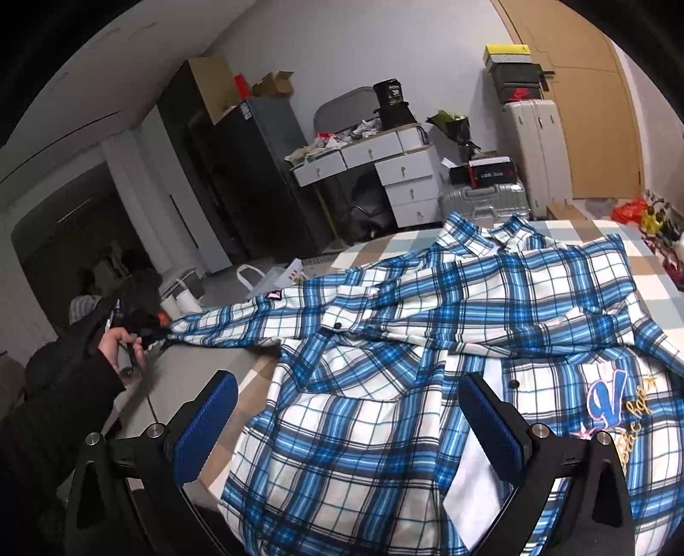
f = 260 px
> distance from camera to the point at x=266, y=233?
approx. 2.25 metres
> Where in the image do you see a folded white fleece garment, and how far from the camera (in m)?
I can't tell, because I don't see any folded white fleece garment.
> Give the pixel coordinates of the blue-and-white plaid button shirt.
x=426, y=342
